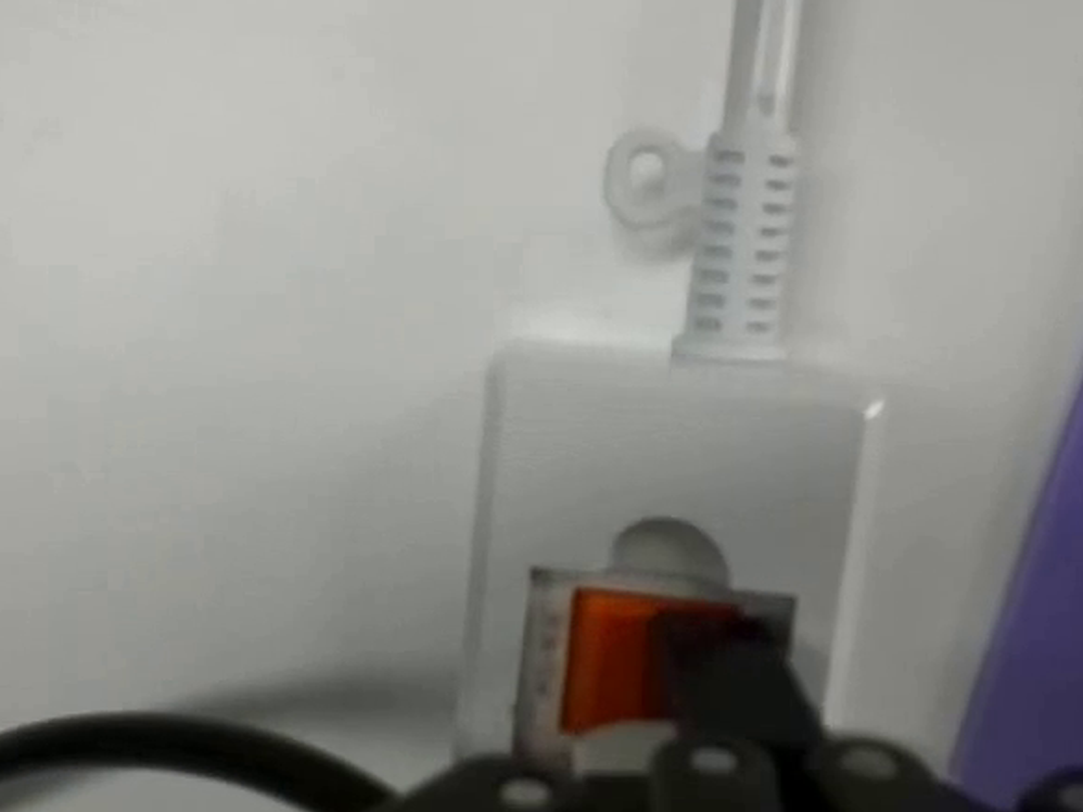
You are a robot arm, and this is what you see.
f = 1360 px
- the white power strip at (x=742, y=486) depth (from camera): 17 cm.
